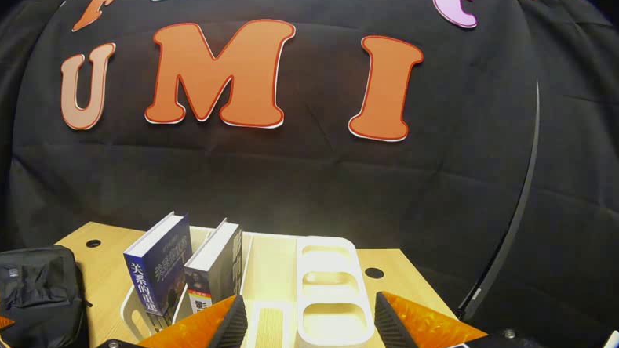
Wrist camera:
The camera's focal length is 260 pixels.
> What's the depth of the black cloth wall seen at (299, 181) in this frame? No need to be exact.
Depth: 585 millimetres.
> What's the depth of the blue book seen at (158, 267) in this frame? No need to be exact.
Depth: 246 millimetres.
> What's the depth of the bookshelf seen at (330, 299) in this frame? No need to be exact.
Depth: 269 millimetres.
